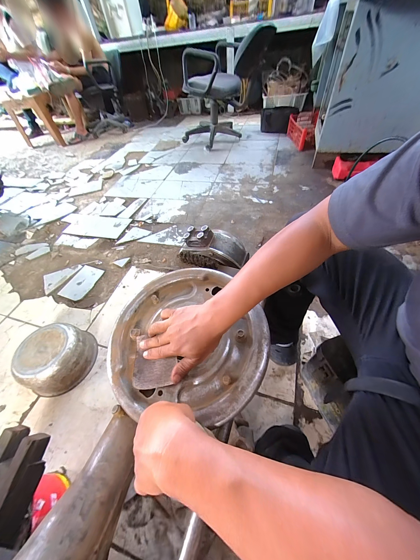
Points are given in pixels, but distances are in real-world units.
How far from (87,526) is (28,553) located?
6.2 centimetres

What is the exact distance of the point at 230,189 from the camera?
1378 millimetres

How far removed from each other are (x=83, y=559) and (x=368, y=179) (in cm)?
57.9

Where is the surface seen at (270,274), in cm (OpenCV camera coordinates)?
(9.0, -0.8, 30.2)

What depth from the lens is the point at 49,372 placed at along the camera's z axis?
618 millimetres

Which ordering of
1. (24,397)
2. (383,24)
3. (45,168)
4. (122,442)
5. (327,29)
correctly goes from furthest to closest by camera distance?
(45,168) → (327,29) → (383,24) → (24,397) → (122,442)

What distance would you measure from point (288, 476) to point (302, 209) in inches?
54.72

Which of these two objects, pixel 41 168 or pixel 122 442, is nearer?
pixel 122 442

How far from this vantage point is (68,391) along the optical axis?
0.69 metres

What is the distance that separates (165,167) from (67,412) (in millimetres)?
1687

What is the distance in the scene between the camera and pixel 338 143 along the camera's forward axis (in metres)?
1.13

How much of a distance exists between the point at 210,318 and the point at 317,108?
2.15 metres

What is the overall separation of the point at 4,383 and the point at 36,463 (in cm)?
46.7

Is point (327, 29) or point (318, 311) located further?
point (327, 29)

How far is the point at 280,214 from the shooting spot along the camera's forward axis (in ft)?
3.90

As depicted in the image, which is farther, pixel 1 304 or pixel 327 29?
pixel 327 29

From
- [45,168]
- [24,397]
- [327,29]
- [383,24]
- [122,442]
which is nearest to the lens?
[122,442]

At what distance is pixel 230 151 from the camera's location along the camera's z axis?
1797 millimetres

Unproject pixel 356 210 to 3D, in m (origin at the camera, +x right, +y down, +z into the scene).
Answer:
(0.172, -0.082, 0.241)

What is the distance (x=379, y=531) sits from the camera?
141 millimetres

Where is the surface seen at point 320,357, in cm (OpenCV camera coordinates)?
(27.2, 19.2, 50.6)

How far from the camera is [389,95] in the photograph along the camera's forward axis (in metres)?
0.96

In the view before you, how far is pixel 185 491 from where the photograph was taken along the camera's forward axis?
0.17 metres
